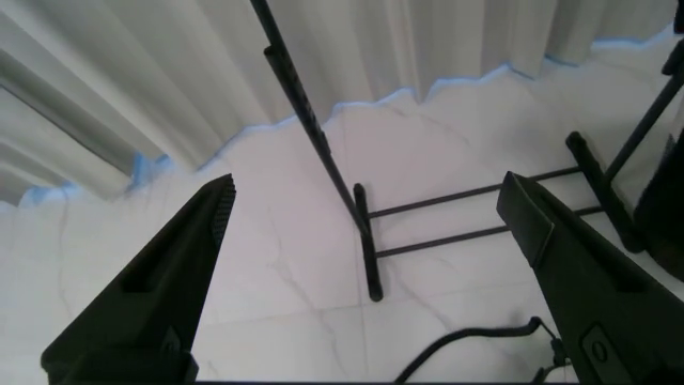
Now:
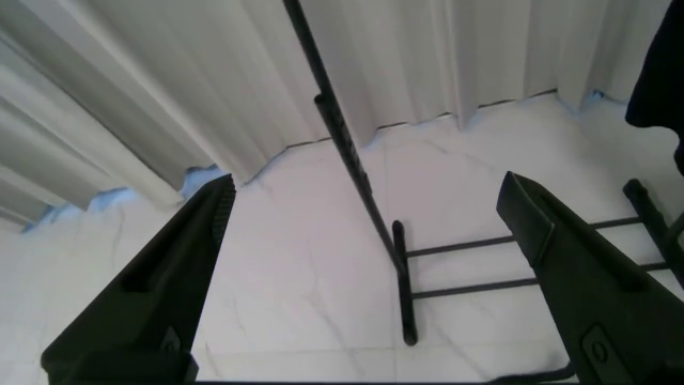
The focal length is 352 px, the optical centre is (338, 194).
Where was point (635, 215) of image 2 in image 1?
[575, 165]
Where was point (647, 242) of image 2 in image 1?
[585, 189]
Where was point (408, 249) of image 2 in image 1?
[370, 211]
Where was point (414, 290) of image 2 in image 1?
[377, 249]
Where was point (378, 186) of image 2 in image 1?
[339, 155]
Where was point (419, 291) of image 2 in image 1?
[382, 250]
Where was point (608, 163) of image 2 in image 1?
[552, 118]
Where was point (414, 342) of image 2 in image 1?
[379, 298]
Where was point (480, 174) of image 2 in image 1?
[436, 135]
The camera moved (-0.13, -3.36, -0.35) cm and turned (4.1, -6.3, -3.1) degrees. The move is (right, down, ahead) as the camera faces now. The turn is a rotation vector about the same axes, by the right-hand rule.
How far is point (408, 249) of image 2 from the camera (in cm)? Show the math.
Same point in image 1: (370, 211)
Lens distortion: small
Corrected for the turn = (370, 211) rotated by (-4.1, 6.3, 3.1) degrees = (408, 240)
Shift in y = 240 - 249 = -9 px, too small to triangulate
Depth ~ 116.0 cm
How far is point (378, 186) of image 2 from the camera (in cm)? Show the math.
Same point in image 1: (339, 155)
Lens distortion: small
Corrected for the turn = (339, 155) rotated by (-4.1, 6.3, 3.1) degrees = (379, 181)
Shift in y = 181 - 186 = -5 px, too small to triangulate
Depth ~ 134.1 cm
